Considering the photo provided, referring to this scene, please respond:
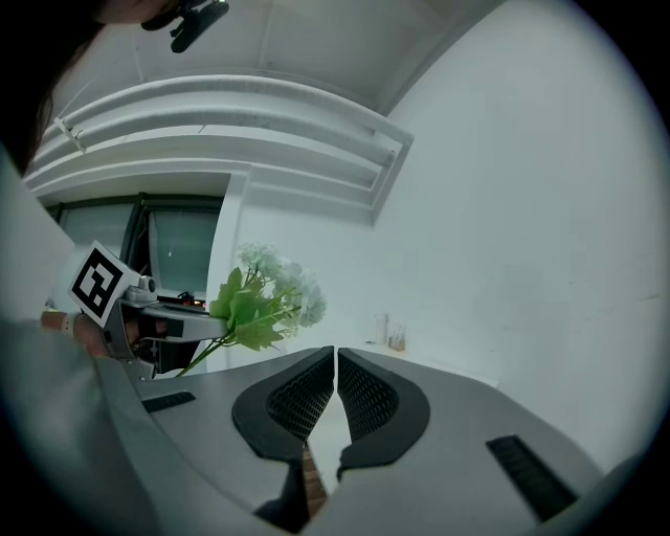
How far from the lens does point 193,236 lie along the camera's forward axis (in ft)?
3.149

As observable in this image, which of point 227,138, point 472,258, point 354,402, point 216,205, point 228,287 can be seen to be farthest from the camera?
point 216,205

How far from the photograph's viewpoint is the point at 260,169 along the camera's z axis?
0.929m

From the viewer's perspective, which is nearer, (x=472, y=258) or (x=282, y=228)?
(x=472, y=258)

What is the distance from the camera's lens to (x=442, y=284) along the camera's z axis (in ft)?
1.996

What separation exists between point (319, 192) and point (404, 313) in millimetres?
963

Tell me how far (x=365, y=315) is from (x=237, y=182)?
1.179 m

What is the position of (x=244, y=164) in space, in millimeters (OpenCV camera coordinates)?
(-591, -660, 829)

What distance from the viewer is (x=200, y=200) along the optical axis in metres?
0.927

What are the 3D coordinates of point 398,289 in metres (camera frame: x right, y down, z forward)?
(0.354, 0.126, 0.865)

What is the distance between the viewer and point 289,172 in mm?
1005

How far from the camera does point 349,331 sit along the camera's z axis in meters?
0.963

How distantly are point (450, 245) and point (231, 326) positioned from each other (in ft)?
2.497

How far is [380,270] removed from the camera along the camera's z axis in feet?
3.434

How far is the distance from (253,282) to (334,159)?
116.2 centimetres

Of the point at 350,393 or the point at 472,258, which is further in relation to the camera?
the point at 472,258

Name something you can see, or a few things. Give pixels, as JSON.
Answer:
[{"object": "flowers", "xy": [267, 298]}]

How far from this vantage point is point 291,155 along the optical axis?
0.940 metres
